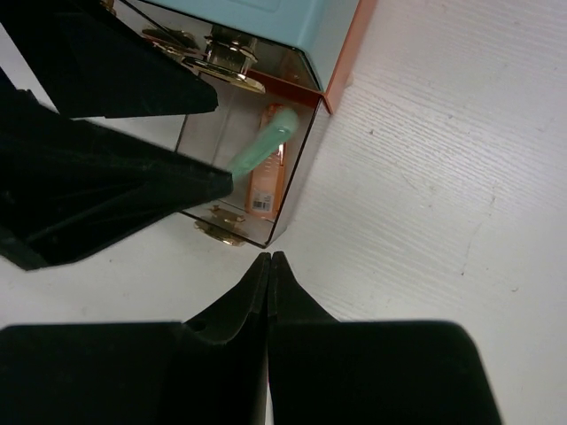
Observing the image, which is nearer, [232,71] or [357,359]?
[357,359]

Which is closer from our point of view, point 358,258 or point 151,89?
point 151,89

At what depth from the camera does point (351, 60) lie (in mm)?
237

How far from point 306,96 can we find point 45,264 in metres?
0.19

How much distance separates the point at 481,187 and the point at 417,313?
10.4cm

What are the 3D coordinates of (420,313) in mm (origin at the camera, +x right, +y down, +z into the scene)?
(103, 75, 265)

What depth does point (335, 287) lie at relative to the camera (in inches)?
10.91

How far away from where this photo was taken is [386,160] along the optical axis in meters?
0.26

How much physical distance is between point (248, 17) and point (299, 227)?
0.578 ft

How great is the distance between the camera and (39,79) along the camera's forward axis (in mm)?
153

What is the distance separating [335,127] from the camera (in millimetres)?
264

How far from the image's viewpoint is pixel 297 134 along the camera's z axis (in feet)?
0.87

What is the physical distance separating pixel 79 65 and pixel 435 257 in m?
0.25

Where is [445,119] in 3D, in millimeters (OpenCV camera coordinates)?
(113, -68, 247)

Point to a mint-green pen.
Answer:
(260, 147)

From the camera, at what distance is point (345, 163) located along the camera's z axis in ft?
0.87

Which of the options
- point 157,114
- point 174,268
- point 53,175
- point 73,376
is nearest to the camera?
point 73,376

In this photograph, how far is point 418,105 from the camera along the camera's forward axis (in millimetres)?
250
